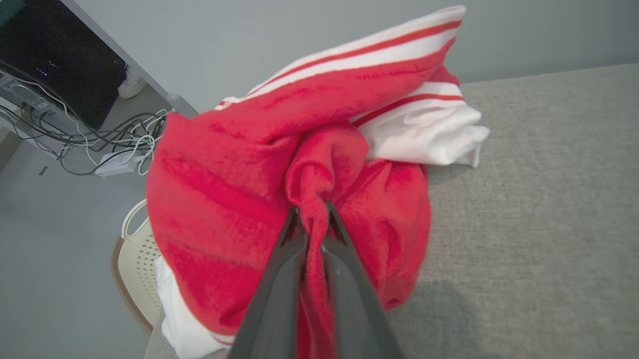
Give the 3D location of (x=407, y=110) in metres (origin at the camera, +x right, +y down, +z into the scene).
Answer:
(0.046, -0.033, 0.130)

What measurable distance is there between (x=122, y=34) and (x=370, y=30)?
45.7 centimetres

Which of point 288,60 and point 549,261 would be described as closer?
point 549,261

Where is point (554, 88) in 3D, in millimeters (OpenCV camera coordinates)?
(165, -60, 166)

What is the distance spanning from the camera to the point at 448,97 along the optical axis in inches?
5.19

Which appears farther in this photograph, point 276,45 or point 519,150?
point 276,45

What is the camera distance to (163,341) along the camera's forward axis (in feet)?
0.544

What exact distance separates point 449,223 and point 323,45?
1.232 feet

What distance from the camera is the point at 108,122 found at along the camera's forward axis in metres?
1.144

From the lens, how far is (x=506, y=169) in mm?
143

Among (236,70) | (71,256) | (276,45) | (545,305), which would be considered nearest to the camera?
(545,305)

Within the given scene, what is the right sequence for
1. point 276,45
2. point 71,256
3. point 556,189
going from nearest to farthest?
1. point 556,189
2. point 276,45
3. point 71,256

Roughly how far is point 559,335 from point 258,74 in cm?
52.6

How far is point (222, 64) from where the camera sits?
485mm

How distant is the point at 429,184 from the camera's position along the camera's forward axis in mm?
154

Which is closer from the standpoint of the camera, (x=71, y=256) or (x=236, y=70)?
(x=236, y=70)

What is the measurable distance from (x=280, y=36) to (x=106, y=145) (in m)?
1.085

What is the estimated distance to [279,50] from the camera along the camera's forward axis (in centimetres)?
43.8

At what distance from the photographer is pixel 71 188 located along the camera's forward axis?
1030 mm

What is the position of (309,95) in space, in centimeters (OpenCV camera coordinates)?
(-0.4, -3.6, 11.4)

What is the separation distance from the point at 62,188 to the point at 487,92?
1547mm

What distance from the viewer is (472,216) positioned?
0.442 feet

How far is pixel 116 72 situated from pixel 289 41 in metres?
1.163
